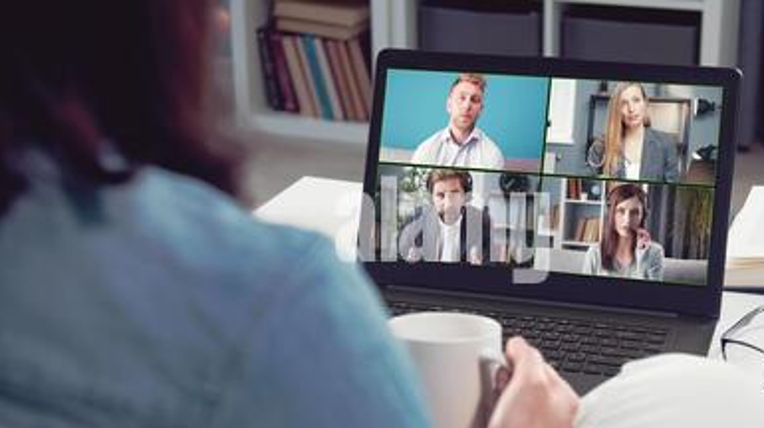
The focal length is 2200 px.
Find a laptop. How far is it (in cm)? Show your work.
Pixel: (554, 201)
Endpoints: (368, 153), (725, 244)
Size in the image = √((725 - 368)² + (244 - 153)²) = 368 px
Actual size ≈ 34.3 cm
Distance from the camera = focal length × actual size / size in the image = 2200 × 34.3 / 368 = 205.1 cm
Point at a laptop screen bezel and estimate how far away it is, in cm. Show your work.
Pixel: (564, 280)
Endpoints: (370, 149), (727, 220)
Size in the image = √((727 - 370)² + (220 - 149)²) = 364 px
Actual size ≈ 34.2 cm
Distance from the camera = focal length × actual size / size in the image = 2200 × 34.2 / 364 = 206.7 cm
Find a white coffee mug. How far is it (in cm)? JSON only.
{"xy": [455, 373], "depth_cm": 169.7}
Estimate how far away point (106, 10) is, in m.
1.418
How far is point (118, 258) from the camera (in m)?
1.424
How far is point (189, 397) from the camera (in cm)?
142.1
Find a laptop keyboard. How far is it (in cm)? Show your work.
Pixel: (570, 339)
Endpoints: (389, 308), (661, 351)
Size in the image = √((661 - 389)² + (351 - 308)²) = 275 px
Actual size ≈ 25.1 cm
Distance from the camera = focal length × actual size / size in the image = 2200 × 25.1 / 275 = 200.8 cm
